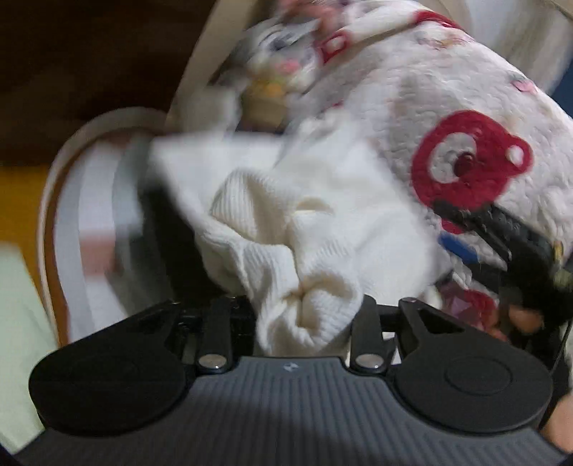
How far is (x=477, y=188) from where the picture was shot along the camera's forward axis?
1.286ft

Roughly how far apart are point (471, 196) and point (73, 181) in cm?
63.2

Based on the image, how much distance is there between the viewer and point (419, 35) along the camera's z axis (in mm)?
451

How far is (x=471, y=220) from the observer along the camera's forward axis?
0.192 meters

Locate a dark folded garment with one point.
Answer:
(168, 247)

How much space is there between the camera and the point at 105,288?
0.254 metres

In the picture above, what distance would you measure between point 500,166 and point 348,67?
15.44 inches

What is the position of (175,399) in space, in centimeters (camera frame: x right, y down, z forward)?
(-2.5, 3.8, 4.6)

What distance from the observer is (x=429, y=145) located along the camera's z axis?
1.515ft

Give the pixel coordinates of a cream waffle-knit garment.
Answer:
(322, 215)

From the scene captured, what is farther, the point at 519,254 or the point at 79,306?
the point at 79,306

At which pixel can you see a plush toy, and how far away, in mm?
(279, 50), 445 mm

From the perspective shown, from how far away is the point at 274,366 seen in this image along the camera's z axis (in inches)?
2.39

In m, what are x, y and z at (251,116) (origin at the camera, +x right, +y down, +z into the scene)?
(-0.070, -0.200, 0.461)

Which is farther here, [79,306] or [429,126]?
[429,126]

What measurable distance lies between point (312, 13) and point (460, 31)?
374mm

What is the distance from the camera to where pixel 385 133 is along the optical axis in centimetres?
52.3

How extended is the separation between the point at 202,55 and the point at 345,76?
32.6 cm

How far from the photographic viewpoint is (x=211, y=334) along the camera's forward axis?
0.073m
